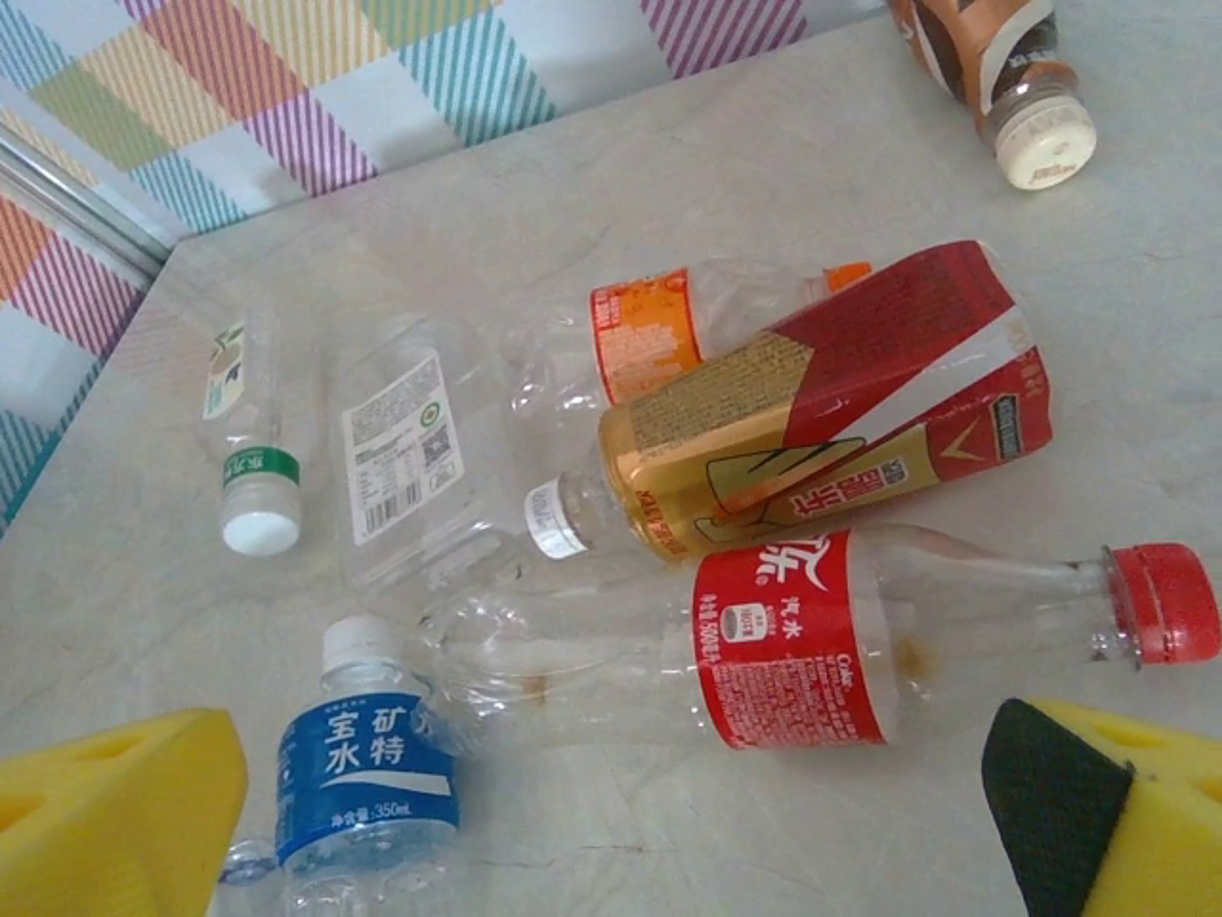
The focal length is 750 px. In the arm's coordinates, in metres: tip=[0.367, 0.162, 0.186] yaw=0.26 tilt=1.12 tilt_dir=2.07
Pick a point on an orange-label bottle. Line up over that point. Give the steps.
Orange-label bottle: pixel (650, 333)
Going straight down, the gripper lands at: (876, 872)
Gap right in the picture ≈ -0.038 m
Gap up in the picture ≈ 0.187 m
Picture right, in the arm's axes = (cos(yaw), sin(yaw)) = (cos(0.26), sin(0.26)) = (0.966, 0.257)
Picture up, in the arm's axes = (-sin(yaw), cos(yaw)) = (-0.257, 0.966)
Move = gap right × picture right + gap up × picture up = -0.038 × (0.966, 0.257) + 0.187 × (-0.257, 0.966) = (-0.085, 0.171) m
Target = tip + move = (0.367, 0.162) + (-0.085, 0.171) = (0.282, 0.333) m
Length of the move = √((-0.085)² + 0.171²) = 0.191 m
Lined up before the move (within 0.02 m)? 0.191 ≥ 0.02, so no
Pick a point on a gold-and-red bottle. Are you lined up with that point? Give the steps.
Gold-and-red bottle: pixel (821, 419)
Going straight down, the gripper lands at: (876, 872)
Gap right in the picture ≈ 0.020 m (measured parallel to the ground, though from here the point appears left of the landing spot)
Gap up in the picture ≈ 0.118 m
Picture right, in the arm's axes = (cos(yaw), sin(yaw)) = (cos(0.26), sin(0.26)) = (0.966, 0.257)
Picture up, in the arm's axes = (-sin(yaw), cos(yaw)) = (-0.257, 0.966)
Move = gap right × picture right + gap up × picture up = 0.020 × (0.966, 0.257) + 0.118 × (-0.257, 0.966) = (-0.011, 0.119) m
Target = tip + move = (0.367, 0.162) + (-0.011, 0.119) = (0.356, 0.281) m
Length of the move = √((-0.011)² + 0.119²) = 0.120 m
Lined up (within 0.02 m)? 0.120 ≥ 0.02, so no
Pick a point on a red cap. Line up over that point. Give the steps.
Red cap: pixel (1167, 604)
Going straight down, the gripper lands at: (876, 872)
Gap right in the picture ≈ 0.089 m
Gap up in the picture ≈ 0.050 m
Picture right, in the arm's axes = (cos(yaw), sin(yaw)) = (cos(0.26), sin(0.26)) = (0.966, 0.257)
Picture up, in the arm's axes = (-sin(yaw), cos(yaw)) = (-0.257, 0.966)
Move = gap right × picture right + gap up × picture up = 0.089 × (0.966, 0.257) + 0.050 × (-0.257, 0.966) = (0.073, 0.071) m
Target = tip + move = (0.367, 0.162) + (0.073, 0.071) = (0.440, 0.233) m
Length of the move = √(0.073² + 0.071²) = 0.102 m
Lined up before the move (within 0.02 m)? 0.102 ≥ 0.02, so no
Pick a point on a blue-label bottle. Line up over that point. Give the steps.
Blue-label bottle: pixel (363, 763)
Going straight down, the gripper lands at: (876, 872)
Gap right in the picture ≈ -0.153 m
Gap up in the picture ≈ 0.036 m
Picture right, in the arm's axes = (cos(yaw), sin(yaw)) = (cos(0.26), sin(0.26)) = (0.966, 0.257)
Picture up, in the arm's axes = (-sin(yaw), cos(yaw)) = (-0.257, 0.966)
Move = gap right × picture right + gap up × picture up = -0.153 × (0.966, 0.257) + 0.036 × (-0.257, 0.966) = (-0.157, -0.005) m
Target = tip + move = (0.367, 0.162) + (-0.157, -0.005) = (0.210, 0.157) m
Length of the move = √((-0.157)² + (-0.005)²) = 0.157 m
Lined up before the move (within 0.02 m)? 0.157 ≥ 0.02, so no
